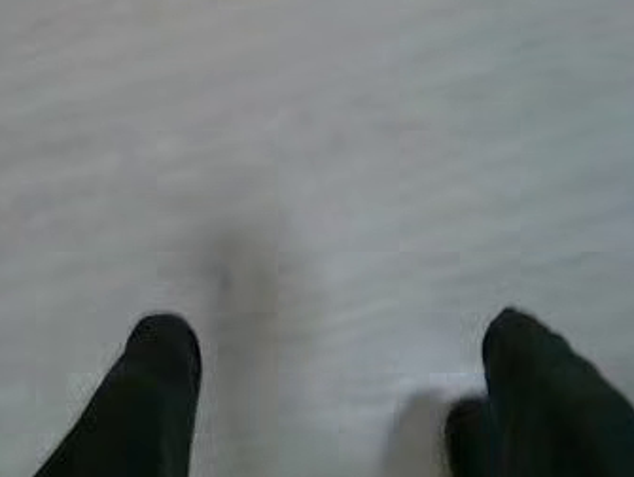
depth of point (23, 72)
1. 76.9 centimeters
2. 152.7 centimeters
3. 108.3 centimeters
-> 1
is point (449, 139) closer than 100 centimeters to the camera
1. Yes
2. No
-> 1
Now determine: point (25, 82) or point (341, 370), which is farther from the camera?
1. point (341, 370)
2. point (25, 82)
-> 2
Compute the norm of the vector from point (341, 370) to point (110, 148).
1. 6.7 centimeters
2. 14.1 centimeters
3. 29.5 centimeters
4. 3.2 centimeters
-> 3
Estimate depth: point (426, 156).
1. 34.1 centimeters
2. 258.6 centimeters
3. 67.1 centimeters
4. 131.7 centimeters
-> 3
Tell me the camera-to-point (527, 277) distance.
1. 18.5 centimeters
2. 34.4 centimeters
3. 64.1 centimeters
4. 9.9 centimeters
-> 3
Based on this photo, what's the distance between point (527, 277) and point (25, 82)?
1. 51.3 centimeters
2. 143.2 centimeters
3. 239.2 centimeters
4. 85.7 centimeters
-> 1
